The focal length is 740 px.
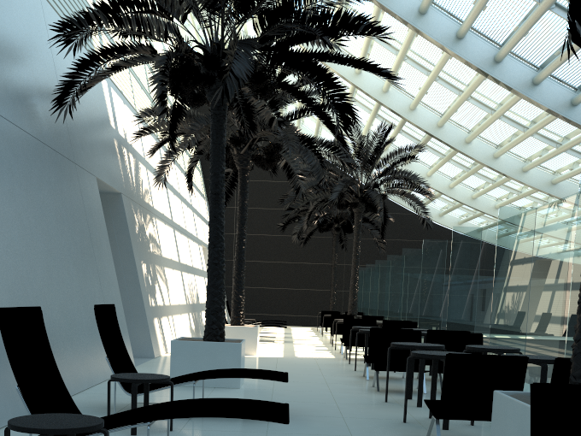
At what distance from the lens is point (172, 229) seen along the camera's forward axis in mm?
21288

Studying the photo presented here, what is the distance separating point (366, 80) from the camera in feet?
77.2

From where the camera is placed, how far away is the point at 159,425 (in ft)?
23.2

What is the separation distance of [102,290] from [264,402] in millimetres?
6398

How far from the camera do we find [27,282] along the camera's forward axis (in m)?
8.29

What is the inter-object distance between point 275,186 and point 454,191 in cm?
963

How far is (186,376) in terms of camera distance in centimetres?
815

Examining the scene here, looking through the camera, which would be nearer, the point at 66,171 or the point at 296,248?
the point at 66,171

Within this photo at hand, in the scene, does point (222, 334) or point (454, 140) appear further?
point (454, 140)

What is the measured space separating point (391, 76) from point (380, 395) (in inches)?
174

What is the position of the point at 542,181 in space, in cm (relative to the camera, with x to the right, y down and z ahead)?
(751, -101, 2327)

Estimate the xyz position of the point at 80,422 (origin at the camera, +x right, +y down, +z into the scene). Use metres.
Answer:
(-1.24, 1.18, 4.24)

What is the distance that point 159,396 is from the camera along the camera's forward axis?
9163mm

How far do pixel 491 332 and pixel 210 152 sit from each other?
4756mm

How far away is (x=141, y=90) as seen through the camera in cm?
2100

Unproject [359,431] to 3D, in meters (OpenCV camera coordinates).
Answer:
(0.69, 2.09, 7.19)

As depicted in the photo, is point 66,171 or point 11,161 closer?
point 11,161

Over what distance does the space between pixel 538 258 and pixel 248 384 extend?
14.5ft

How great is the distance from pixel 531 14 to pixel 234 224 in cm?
2242

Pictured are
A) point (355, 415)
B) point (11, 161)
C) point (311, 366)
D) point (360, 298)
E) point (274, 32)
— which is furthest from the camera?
point (360, 298)

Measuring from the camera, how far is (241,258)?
661 inches

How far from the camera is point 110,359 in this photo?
7.62 m

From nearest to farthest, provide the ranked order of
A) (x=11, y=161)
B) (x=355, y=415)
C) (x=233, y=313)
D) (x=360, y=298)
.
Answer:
(x=355, y=415), (x=11, y=161), (x=233, y=313), (x=360, y=298)
